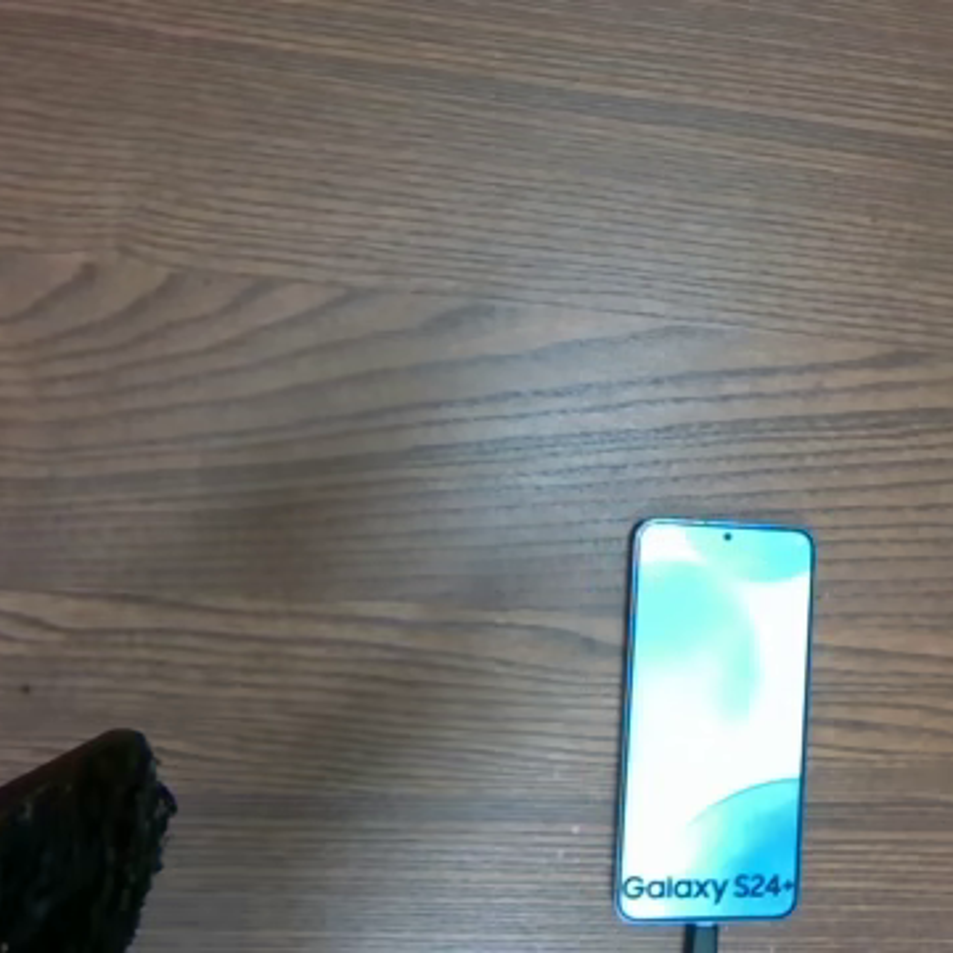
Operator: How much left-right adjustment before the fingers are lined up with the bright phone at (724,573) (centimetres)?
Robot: 5.7 to the right
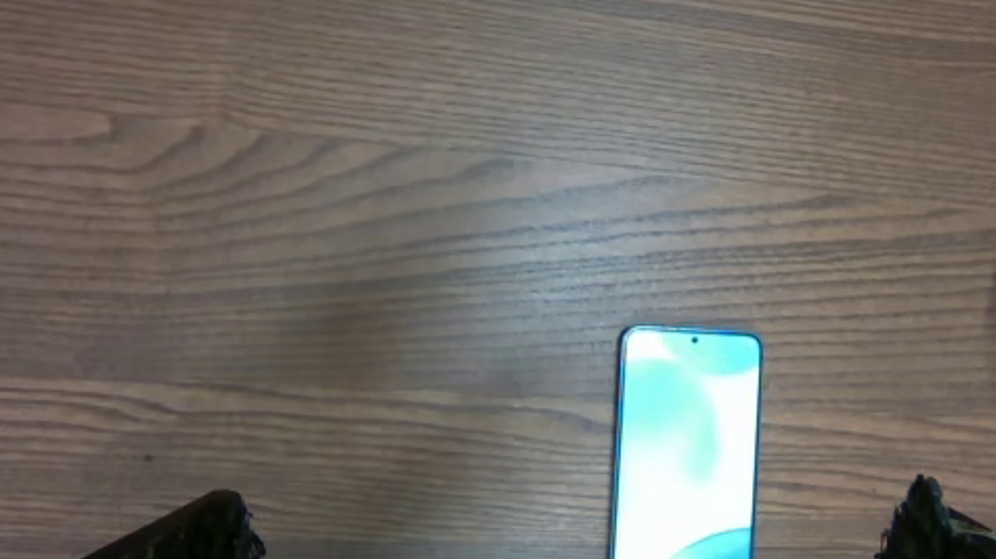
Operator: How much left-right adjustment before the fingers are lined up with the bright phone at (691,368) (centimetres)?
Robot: 5.7 to the right
